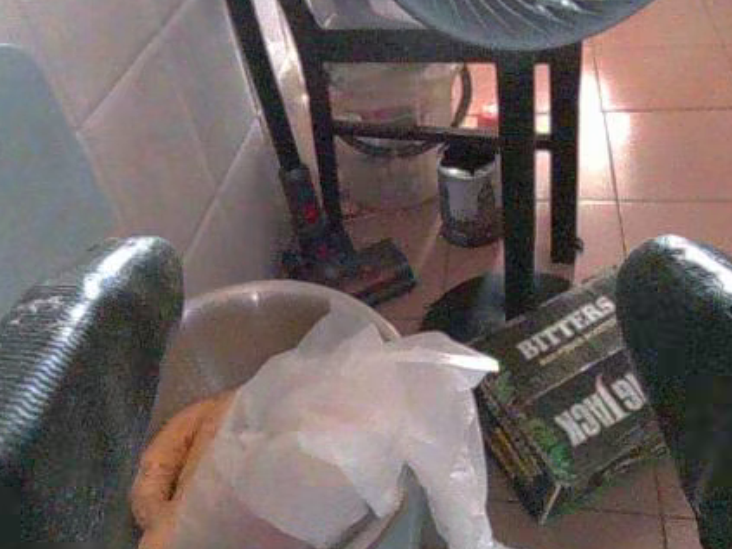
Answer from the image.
> 2 meters: is the surface at x=606, y=245 farther than that from the camera?
No.
> Of the surface at x=727, y=471 and the surface at x=426, y=432, which has the smaller depth?
surface at x=727, y=471
> Taking 0.7 meters as the threshold, is the surface at x=443, y=208 beyond it from the camera?
Yes.
> Now determine: the surface at x=483, y=267 or the surface at x=423, y=18, which is farther from the camera?
surface at x=483, y=267
> distance camera the surface at x=196, y=125
In m, please. Digits only.
0.809
> How much distance lies between the surface at x=196, y=125 and the surface at x=483, y=267, point to point in m? Digits only.
0.468
